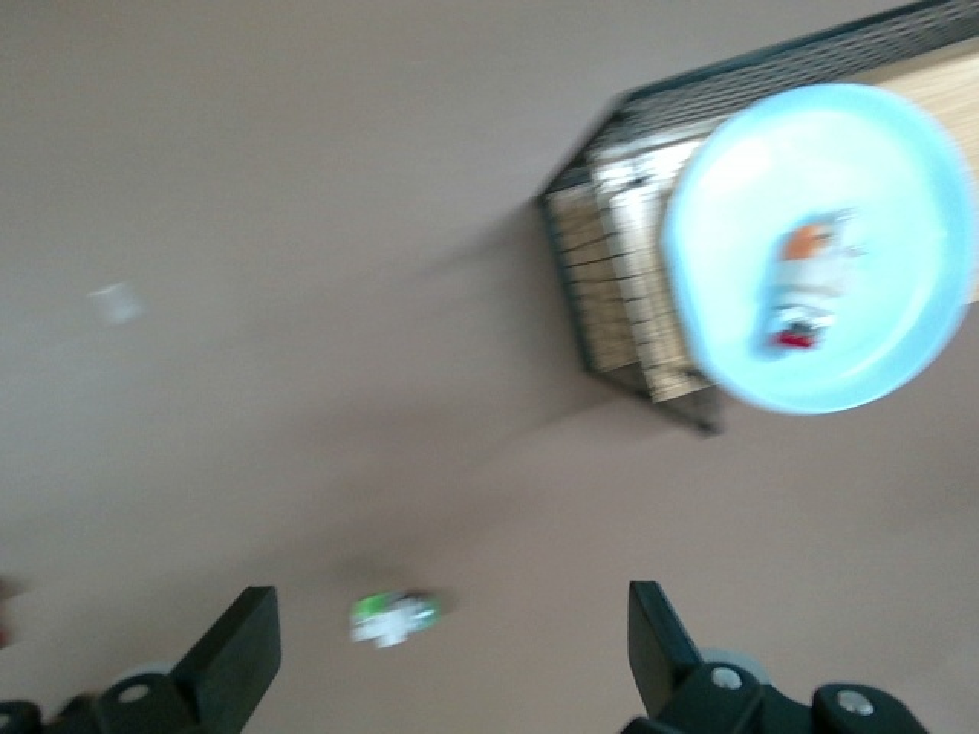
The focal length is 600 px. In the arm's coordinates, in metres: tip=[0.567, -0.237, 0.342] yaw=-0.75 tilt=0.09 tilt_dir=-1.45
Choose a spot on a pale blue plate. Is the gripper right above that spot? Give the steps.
Pale blue plate: at (814, 152)
Spot straight below the gripper: (455, 388)
Gap right in the image: about 0.212 m
Gap up in the image: about 0.159 m
Image right, in the arm's axes = (cos(yaw), sin(yaw)) = (cos(-0.75), sin(-0.75)) = (0.732, -0.682)
Image up, in the arm's axes = (-sin(yaw), cos(yaw)) = (0.682, 0.732)
Move = gap right * image right + gap up * image up = 0.212 * (0.732, -0.682) + 0.159 * (0.682, 0.732) = (0.264, -0.028) m
New position = tip + move = (0.567, -0.237) + (0.264, -0.028) = (0.831, -0.265) m
Length of the move = sqrt(0.264^2 + (-0.028)^2) = 0.265 m
Lined up (within 0.02 m)? 0.265 >= 0.02, so no
